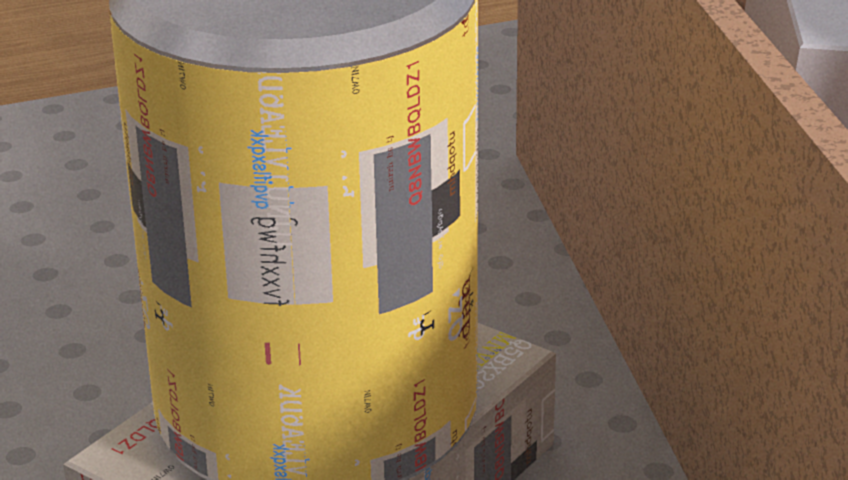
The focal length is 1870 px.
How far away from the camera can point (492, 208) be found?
0.569m

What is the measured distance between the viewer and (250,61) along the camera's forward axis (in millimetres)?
347

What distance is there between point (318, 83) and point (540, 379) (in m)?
0.129

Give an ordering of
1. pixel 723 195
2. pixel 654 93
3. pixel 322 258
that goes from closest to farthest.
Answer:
1. pixel 322 258
2. pixel 723 195
3. pixel 654 93

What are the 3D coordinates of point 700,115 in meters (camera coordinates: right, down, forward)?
(0.061, -0.027, 0.413)

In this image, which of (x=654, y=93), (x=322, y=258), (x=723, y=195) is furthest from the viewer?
(x=654, y=93)

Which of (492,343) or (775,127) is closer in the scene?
(775,127)

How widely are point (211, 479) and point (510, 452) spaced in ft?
0.263

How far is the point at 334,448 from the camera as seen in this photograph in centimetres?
39.2

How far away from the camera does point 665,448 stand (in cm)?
46.6

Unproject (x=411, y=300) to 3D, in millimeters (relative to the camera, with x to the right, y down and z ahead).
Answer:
(-3, 12, 382)

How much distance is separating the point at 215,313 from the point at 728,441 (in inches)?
4.82

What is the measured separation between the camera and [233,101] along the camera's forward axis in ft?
1.152

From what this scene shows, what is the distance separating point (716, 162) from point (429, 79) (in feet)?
0.258

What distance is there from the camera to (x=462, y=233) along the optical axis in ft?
1.278

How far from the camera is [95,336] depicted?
51.3cm

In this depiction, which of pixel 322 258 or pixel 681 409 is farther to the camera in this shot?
pixel 681 409

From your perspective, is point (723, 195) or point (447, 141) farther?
point (723, 195)

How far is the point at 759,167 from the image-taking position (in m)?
0.381

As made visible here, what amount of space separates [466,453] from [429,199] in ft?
0.266

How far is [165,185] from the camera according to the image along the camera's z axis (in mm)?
371

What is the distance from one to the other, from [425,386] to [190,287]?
55 millimetres

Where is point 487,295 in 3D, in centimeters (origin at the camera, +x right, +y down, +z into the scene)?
(1.8, 1.6, 52.8)
